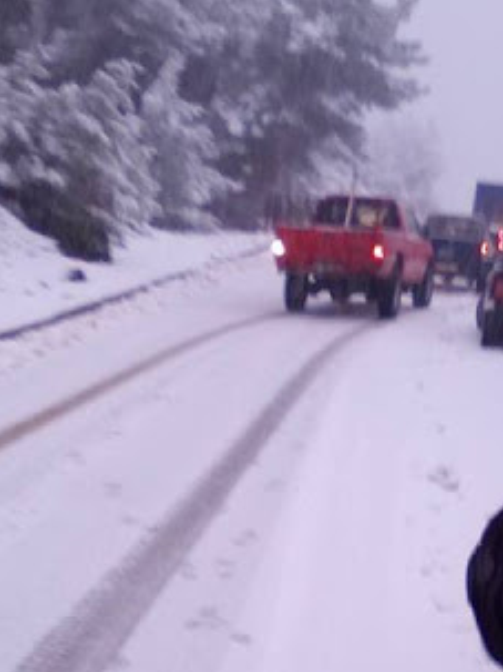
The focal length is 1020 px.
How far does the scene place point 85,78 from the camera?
3600 cm

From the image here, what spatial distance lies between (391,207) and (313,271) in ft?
8.46

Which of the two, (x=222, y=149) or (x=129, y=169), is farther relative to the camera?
(x=222, y=149)

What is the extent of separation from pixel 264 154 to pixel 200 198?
7980mm

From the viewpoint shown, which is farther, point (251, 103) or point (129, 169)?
point (251, 103)

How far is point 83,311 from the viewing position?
14460 millimetres

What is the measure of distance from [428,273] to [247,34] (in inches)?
895

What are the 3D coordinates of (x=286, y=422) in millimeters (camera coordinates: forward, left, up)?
(8926, -314, -761)

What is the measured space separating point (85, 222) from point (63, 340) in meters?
8.82

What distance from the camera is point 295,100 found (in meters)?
41.4

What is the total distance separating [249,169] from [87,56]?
29.8 feet

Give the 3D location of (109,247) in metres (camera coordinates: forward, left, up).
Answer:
(21.26, 2.84, 1.76)

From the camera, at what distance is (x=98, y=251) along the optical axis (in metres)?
20.9

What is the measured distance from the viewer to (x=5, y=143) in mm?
20829

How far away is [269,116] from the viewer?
4141 cm

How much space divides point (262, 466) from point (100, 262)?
46.1 ft

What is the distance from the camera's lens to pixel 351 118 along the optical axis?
4257 centimetres

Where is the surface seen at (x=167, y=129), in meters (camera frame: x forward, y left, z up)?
(34.33, 2.68, 6.63)

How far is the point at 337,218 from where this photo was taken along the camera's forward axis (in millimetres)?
19186

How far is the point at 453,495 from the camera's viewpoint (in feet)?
23.1
